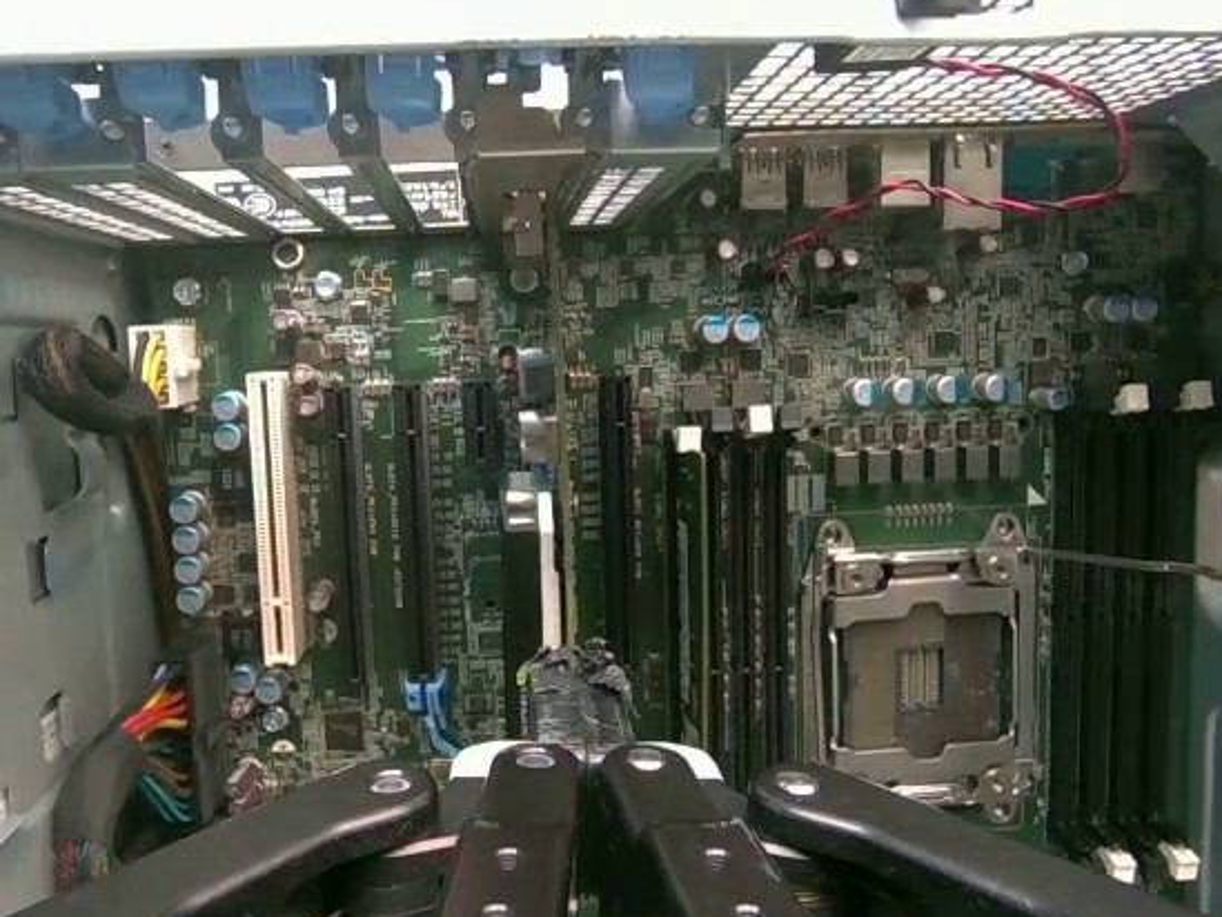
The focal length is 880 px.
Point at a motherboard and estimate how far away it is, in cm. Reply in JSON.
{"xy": [695, 457], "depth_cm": 24.5}
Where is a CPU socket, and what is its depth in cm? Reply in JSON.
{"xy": [922, 635], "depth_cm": 27.4}
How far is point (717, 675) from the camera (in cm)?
27.1
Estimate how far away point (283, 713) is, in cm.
26.9
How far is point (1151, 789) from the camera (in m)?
0.281
